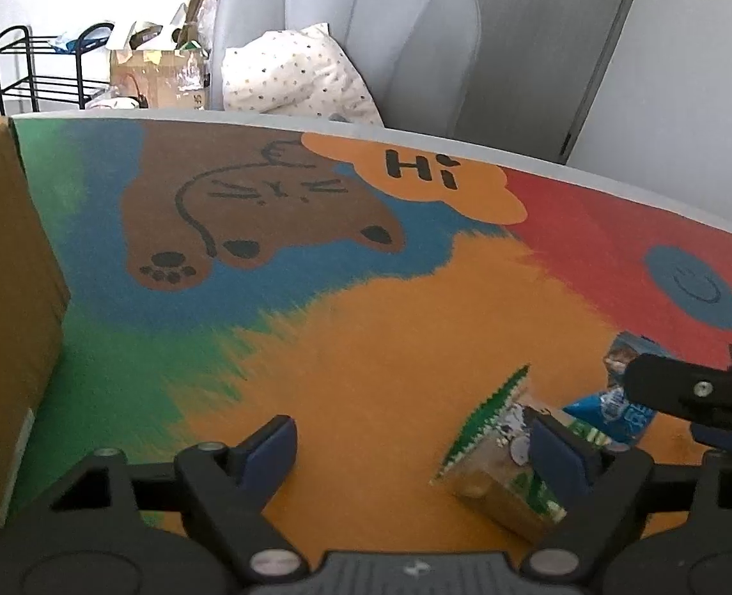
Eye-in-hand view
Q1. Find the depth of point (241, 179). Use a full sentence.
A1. The distance between the camera and point (241, 179) comes out to 11.4 inches.

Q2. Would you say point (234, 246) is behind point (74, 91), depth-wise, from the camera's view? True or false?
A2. False

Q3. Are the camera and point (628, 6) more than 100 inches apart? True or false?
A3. False

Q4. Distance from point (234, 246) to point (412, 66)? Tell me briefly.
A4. The distance of point (412, 66) from point (234, 246) is about 27.2 inches.

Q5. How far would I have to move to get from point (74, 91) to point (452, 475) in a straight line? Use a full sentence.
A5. A straight line from point (74, 91) to point (452, 475) would be 85.5 inches long.

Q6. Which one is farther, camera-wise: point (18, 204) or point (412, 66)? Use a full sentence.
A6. Ranking point (18, 204) and point (412, 66) by depth, the farther comes out as point (412, 66).

